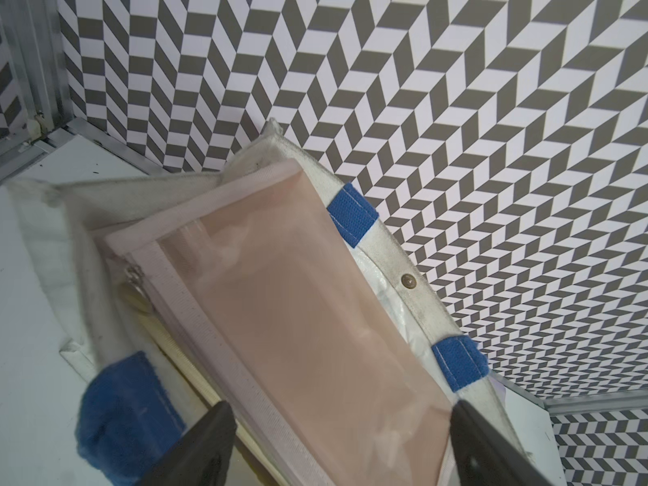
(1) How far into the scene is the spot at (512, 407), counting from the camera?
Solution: The camera is 0.632 m from the spot at (512, 407).
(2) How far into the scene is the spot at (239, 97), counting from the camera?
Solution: The camera is 0.308 m from the spot at (239, 97).
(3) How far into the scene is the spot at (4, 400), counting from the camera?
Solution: The camera is 0.224 m from the spot at (4, 400).
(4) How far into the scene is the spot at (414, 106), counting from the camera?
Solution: The camera is 0.284 m from the spot at (414, 106).
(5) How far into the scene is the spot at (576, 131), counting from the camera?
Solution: The camera is 0.272 m from the spot at (576, 131).
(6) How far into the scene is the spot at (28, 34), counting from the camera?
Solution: The camera is 0.276 m from the spot at (28, 34).
